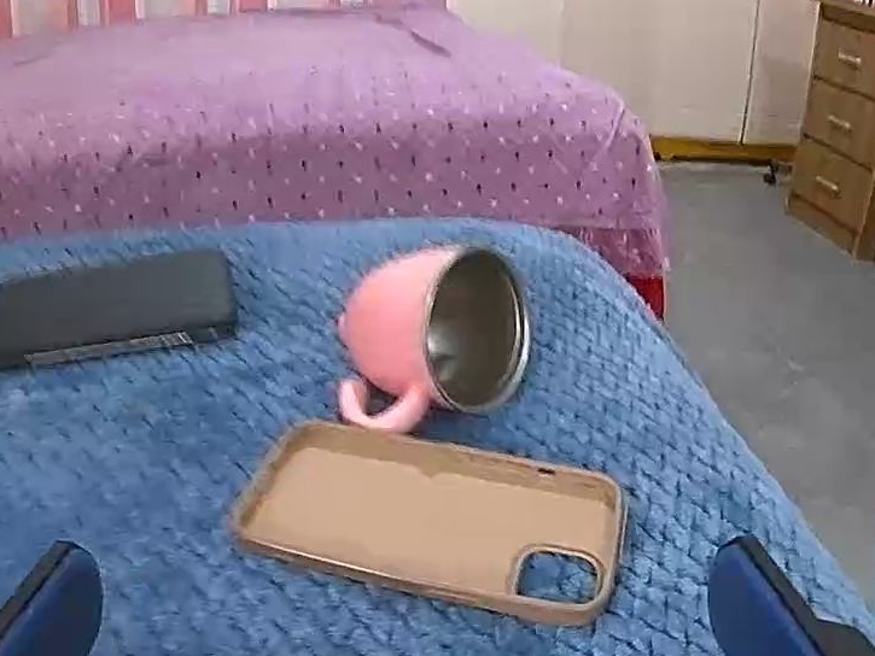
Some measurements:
Prompt: Sorting the pink mug and the black phone by pixel x in descending order, which comes first, the black phone or the pink mug?
Response: The pink mug.

Prompt: When passing the black phone over to the pink mug, does the object travel leftward in the photo?
Response: No.

